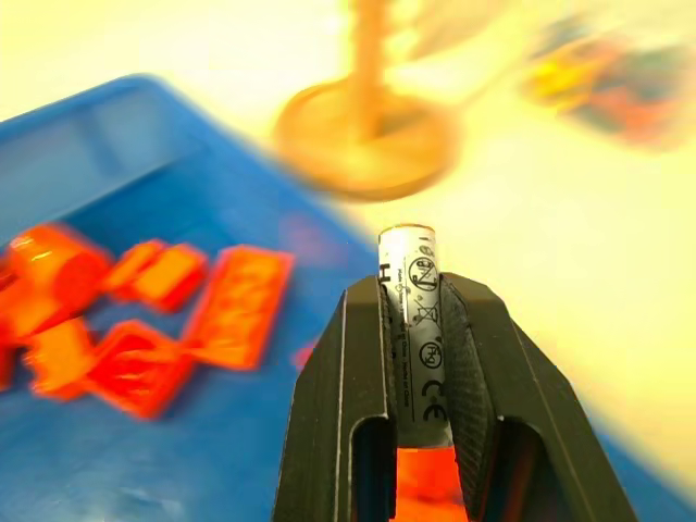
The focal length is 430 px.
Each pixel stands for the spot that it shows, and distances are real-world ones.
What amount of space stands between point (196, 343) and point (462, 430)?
5.77 inches

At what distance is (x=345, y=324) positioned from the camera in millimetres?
75

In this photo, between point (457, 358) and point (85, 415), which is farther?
point (85, 415)

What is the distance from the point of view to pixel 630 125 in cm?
31.8

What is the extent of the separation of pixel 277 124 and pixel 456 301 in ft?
0.841

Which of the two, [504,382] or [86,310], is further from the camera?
[86,310]

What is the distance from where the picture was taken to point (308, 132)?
300 millimetres

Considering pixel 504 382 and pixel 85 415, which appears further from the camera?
pixel 85 415

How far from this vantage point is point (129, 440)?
6.85 inches

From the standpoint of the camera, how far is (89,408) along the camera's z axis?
0.182 meters

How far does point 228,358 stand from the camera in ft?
0.611

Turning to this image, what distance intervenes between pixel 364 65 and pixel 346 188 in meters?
0.088

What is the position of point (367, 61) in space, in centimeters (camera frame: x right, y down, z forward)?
(1.4, -13.1, 28.6)

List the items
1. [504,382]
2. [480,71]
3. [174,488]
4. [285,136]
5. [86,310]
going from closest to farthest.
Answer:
1. [504,382]
2. [174,488]
3. [86,310]
4. [285,136]
5. [480,71]

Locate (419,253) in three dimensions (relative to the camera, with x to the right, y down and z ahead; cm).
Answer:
(1.6, -0.1, 9.5)

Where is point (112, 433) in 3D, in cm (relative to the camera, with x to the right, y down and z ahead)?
(-9.7, 7.3, 17.6)

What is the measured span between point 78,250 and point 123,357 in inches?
2.36

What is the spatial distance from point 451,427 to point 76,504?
16.2 centimetres

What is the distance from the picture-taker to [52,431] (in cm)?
17.6

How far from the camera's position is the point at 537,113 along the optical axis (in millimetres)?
332

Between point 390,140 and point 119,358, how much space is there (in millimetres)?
215

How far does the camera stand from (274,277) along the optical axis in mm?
213

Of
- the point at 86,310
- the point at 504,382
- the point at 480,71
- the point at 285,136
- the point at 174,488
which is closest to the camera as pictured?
the point at 504,382
